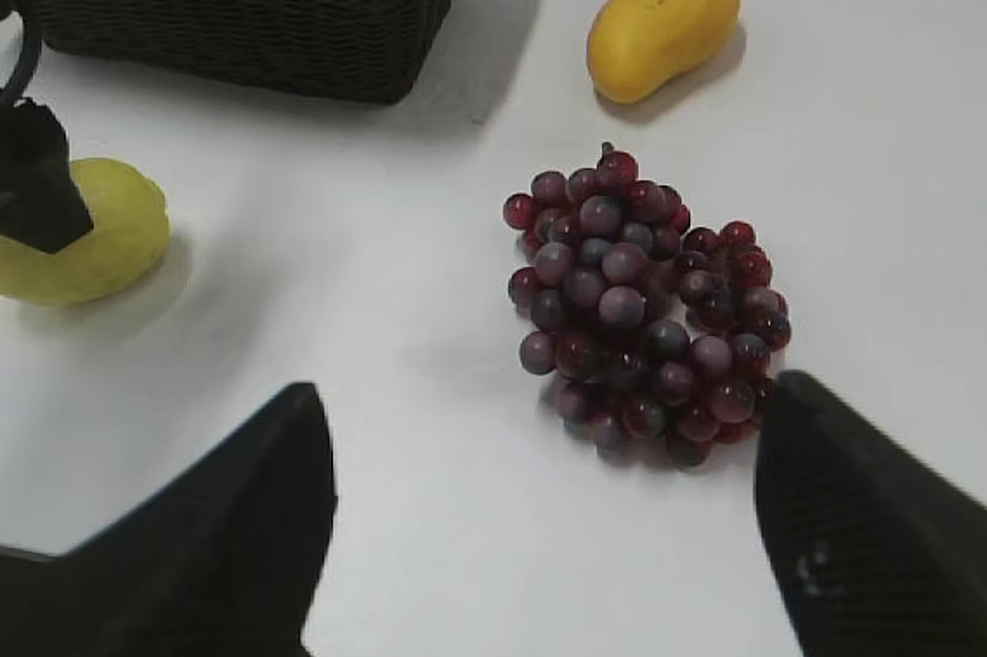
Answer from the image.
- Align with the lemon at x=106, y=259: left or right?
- left
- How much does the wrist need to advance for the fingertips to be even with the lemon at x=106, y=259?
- 260 millimetres
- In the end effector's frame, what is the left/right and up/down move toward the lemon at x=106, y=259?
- left by 195 millimetres, down by 82 millimetres
